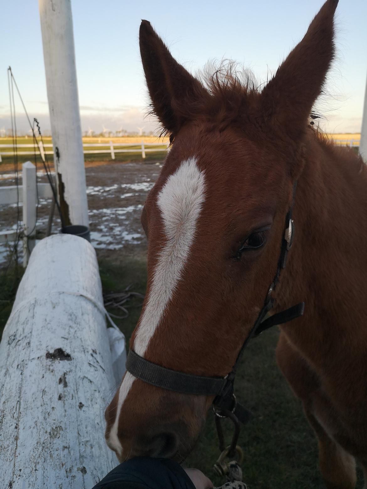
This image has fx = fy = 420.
[INFO] width of the rope clip in scene (cm): 3.2
[INFO] the black halter width, estimated (cm): 18.8
[INFO] the halter buckle located at (289, 234) real-world length (cm): 4.6
